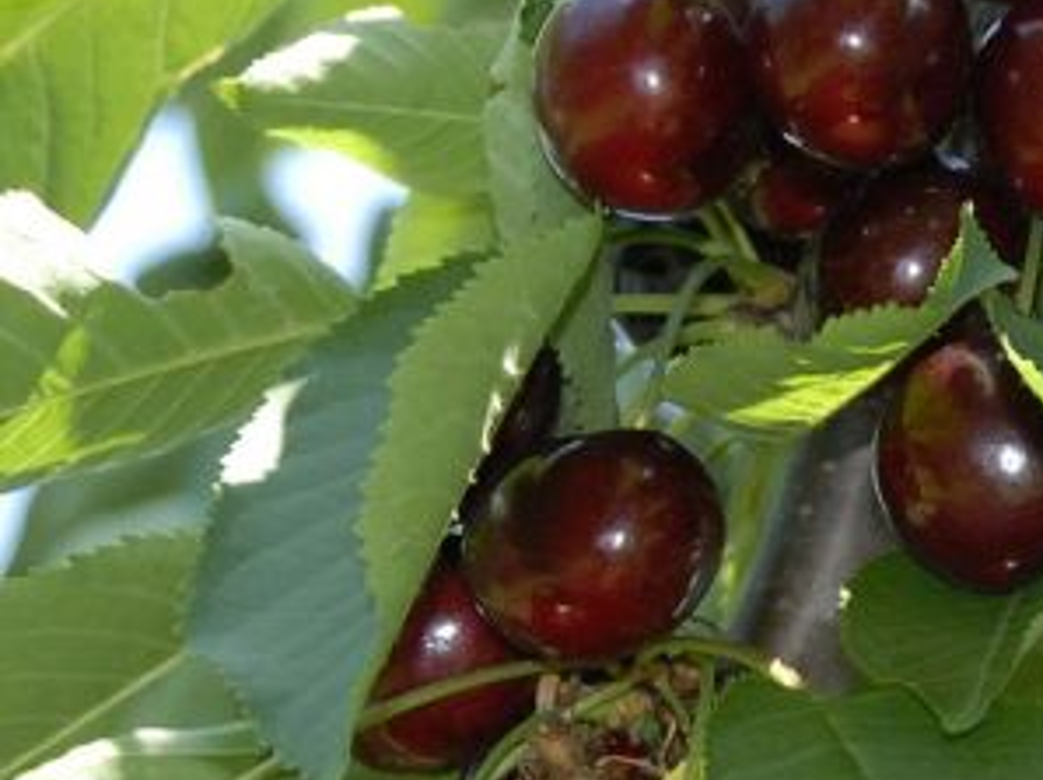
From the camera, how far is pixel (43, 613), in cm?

63.6 centimeters

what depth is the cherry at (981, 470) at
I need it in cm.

56.7 centimeters

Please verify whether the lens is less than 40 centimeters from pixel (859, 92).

nope

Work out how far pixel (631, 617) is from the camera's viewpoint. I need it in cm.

57.6 centimeters

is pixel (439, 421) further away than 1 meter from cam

nope

